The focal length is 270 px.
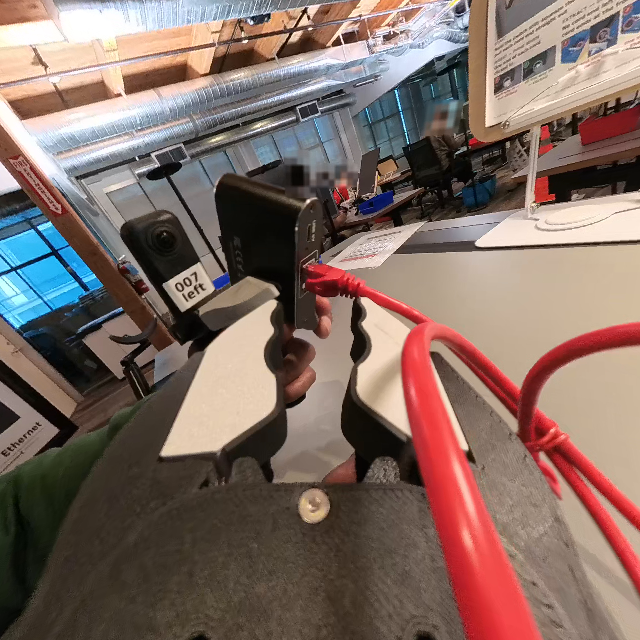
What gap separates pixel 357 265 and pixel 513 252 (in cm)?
32.6

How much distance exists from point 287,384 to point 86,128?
198.78 inches

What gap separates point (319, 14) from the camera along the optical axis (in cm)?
405.0

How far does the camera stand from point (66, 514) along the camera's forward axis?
0.26 metres

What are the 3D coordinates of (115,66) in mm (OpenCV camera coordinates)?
(-2412, -2981, 3162)

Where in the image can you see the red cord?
(450, 450)

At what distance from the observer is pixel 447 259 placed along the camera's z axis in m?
0.48

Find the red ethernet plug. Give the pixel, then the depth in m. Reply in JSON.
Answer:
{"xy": [325, 280], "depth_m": 0.128}

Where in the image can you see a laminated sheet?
(374, 249)

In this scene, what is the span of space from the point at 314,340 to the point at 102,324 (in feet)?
12.78

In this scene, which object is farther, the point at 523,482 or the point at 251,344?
the point at 251,344

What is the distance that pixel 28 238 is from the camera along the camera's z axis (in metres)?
4.96

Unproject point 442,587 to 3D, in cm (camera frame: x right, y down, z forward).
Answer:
(1.9, 4.1, 4.1)

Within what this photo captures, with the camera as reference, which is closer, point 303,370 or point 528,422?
point 528,422

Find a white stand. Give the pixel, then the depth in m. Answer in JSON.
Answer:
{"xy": [533, 167], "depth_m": 0.456}

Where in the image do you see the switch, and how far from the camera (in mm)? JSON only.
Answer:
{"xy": [256, 235], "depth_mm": 131}

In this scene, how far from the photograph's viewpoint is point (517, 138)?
10.900 feet

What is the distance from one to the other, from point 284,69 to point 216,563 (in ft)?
20.21

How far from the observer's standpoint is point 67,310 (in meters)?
4.29

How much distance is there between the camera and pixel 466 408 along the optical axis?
0.07 meters

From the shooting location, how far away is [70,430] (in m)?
0.56

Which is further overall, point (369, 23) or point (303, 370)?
point (369, 23)
